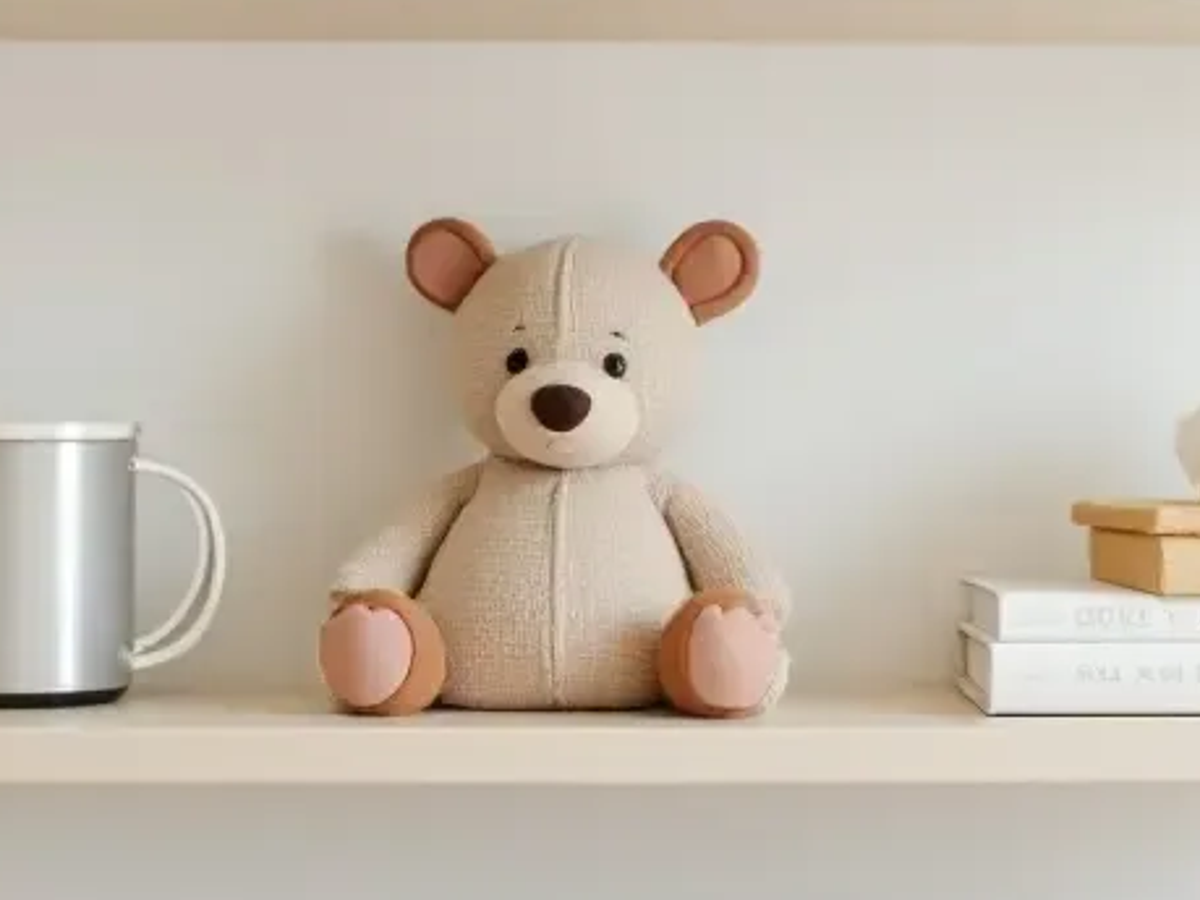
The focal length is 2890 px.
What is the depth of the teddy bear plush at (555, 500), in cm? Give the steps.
Endpoints: (552, 241), (552, 712)
Physical size ≈ 18.5 cm
Size in the image = 712 - 241 = 471 px
Depth = focal length · physical size / size in the image = 2890 · 18.5 / 471 = 113.5 cm
